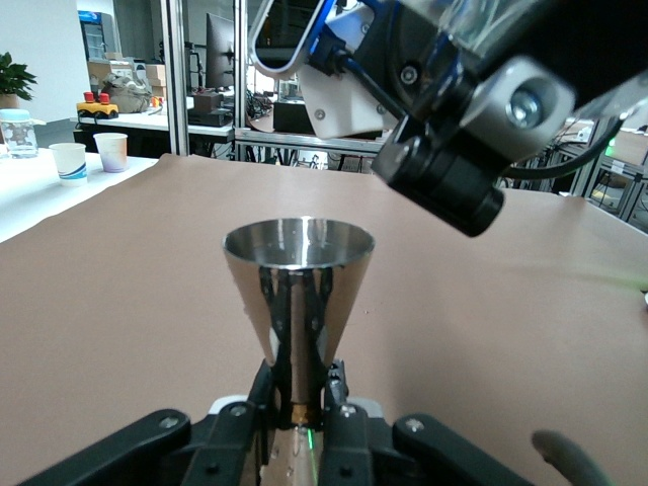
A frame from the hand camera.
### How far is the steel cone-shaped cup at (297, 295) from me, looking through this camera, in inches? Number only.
4.1

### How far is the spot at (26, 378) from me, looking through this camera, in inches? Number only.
13.8

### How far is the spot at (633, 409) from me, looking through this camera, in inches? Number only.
15.0

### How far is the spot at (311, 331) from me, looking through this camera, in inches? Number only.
4.4

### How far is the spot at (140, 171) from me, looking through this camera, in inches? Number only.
39.7

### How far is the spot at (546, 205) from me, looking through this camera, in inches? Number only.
40.1

